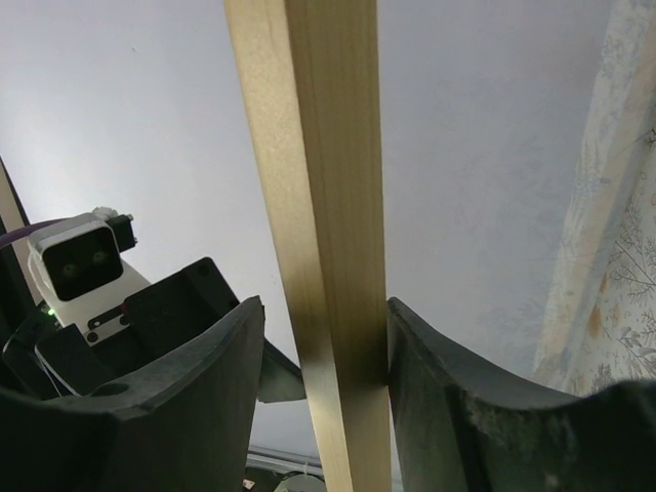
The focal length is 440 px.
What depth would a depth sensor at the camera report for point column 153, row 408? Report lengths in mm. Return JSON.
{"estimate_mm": 61}
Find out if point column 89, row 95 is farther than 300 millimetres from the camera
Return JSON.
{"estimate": true}
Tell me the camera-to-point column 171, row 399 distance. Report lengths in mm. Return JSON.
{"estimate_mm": 67}
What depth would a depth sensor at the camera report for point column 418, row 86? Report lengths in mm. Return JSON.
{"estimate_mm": 549}
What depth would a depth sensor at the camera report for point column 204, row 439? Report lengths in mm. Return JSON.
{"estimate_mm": 78}
